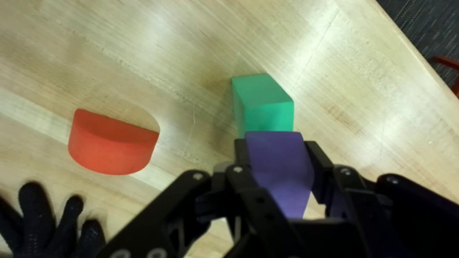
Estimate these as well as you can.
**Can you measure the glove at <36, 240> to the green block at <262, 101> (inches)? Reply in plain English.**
11.8 inches

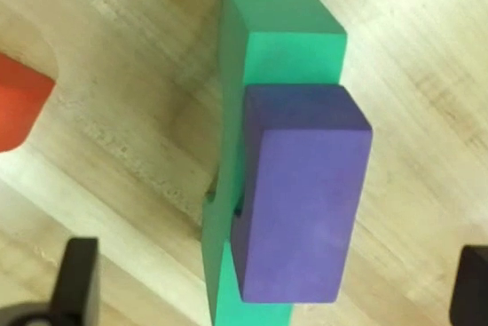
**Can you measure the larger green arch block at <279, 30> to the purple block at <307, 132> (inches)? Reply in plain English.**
1.8 inches

